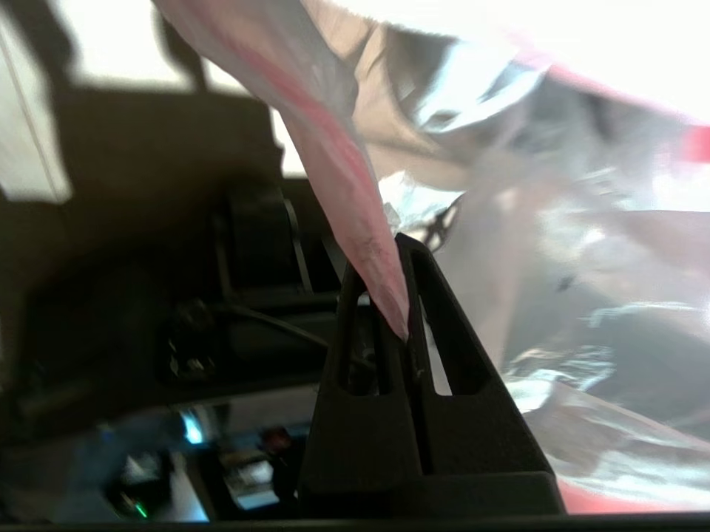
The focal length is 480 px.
Compute the depth of the point at column 209, row 110 in camera coordinates. No need to be exact.
=> 46 cm
please estimate depth for the point at column 76, row 192
No need to be exact.
=> 50 cm
Estimate the true distance between the point at column 76, row 192 and the point at column 147, row 222. No need to be exact.
=> 8 cm
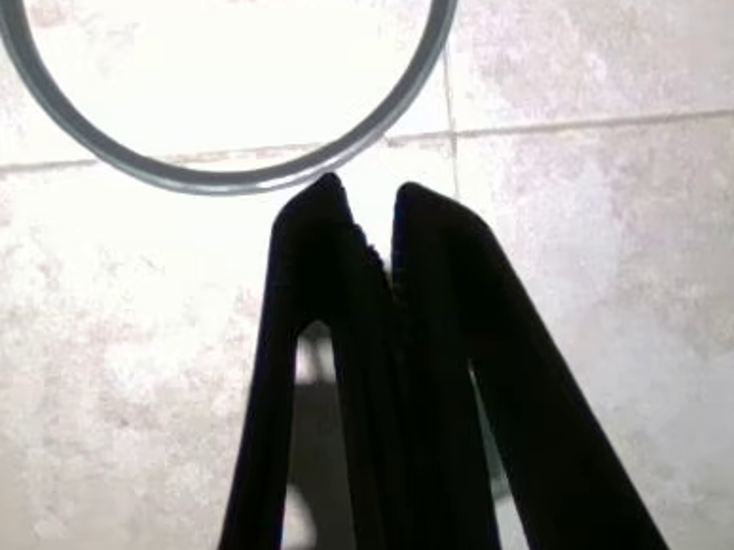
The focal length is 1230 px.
Compute the depth of the point at column 562, row 194 in camera coordinates. No need to be exact.
=> 69 cm
please estimate depth for the point at column 429, row 93
No need to be exact.
=> 68 cm
Estimate the true distance between the point at column 511, row 129 and the point at column 448, row 25. No need to be exact.
=> 7 cm
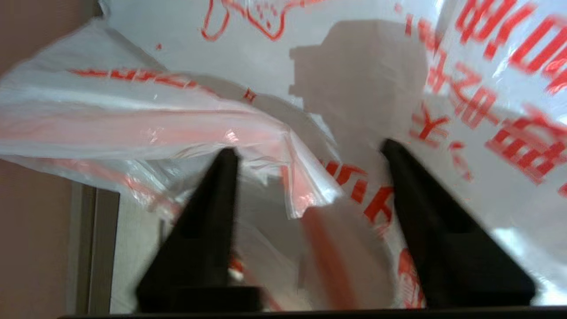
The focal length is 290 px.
Compute the depth of the point at column 85, row 272 in camera coordinates. No need to be exact.
=> 31 cm
please estimate depth for the point at column 30, row 280
No need to be exact.
=> 26 cm
Estimate the true distance between the point at column 25, row 52 and the point at column 85, row 272. No need to be exact.
=> 23 cm
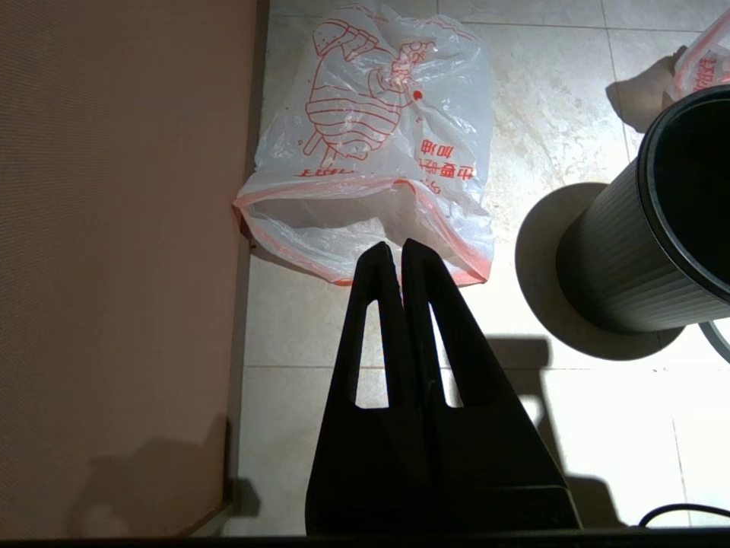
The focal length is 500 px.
Compute the depth of the point at column 602, row 360 in camera coordinates. No need to be exact.
=> 72 cm
please estimate depth for the point at column 522, row 360
No need to be exact.
=> 72 cm
Estimate the true distance between the point at column 622, row 115 and the point at column 316, row 374. No need to be exact.
=> 65 cm
